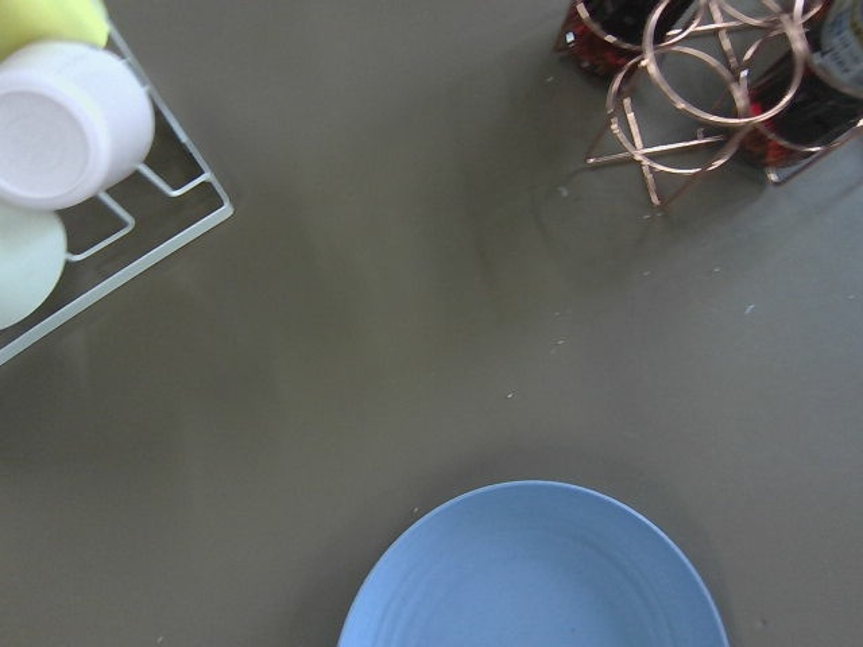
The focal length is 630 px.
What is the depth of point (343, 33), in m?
0.454
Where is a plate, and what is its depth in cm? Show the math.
Position in the image: (522, 562)
Edges: (376, 564), (689, 564)
Span in pixels = 689 − 376 = 313 px
True span ≈ 18.3 cm
Depth = focal length × true span / span in pixels = 630 × 18.3 / 313 = 36.8 cm
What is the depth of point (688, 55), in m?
0.466
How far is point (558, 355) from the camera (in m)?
0.414
